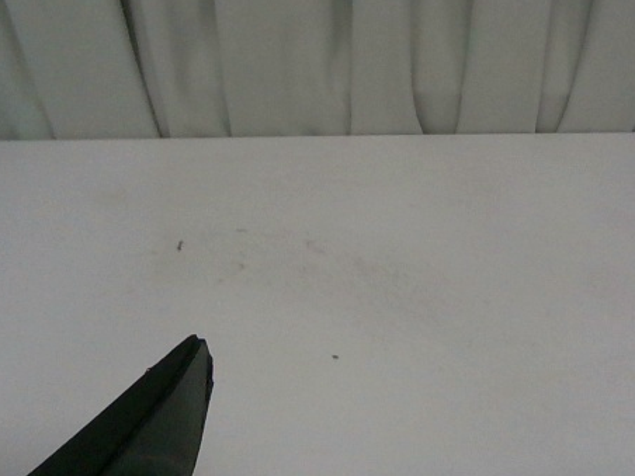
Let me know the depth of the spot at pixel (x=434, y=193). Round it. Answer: 24 inches
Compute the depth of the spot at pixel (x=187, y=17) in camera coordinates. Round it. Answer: 24 inches
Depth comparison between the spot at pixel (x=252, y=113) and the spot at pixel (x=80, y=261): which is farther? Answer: the spot at pixel (x=252, y=113)
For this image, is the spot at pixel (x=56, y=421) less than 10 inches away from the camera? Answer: no
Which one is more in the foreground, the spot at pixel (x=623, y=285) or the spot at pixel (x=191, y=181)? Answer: the spot at pixel (x=623, y=285)
